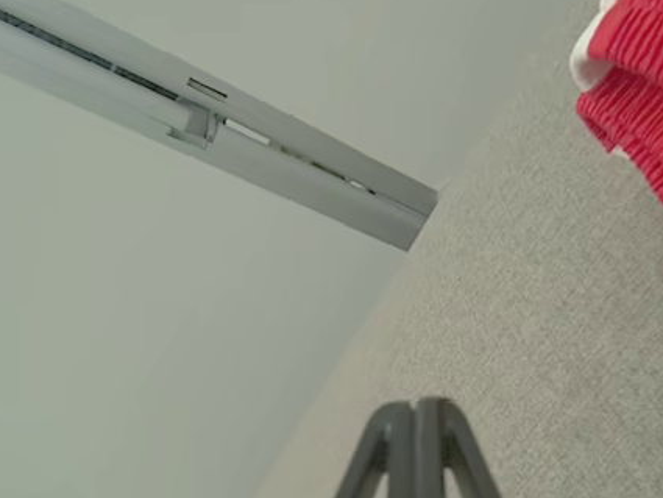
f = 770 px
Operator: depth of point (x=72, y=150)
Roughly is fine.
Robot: Roughly 73cm from the viewpoint.
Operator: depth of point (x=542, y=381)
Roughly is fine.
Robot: Roughly 27cm from the viewpoint.
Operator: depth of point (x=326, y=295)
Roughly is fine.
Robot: Roughly 82cm from the viewpoint.
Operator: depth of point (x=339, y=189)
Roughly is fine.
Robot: Roughly 77cm from the viewpoint.
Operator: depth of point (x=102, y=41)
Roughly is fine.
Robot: Roughly 70cm from the viewpoint.
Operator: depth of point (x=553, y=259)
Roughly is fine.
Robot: Roughly 30cm from the viewpoint.
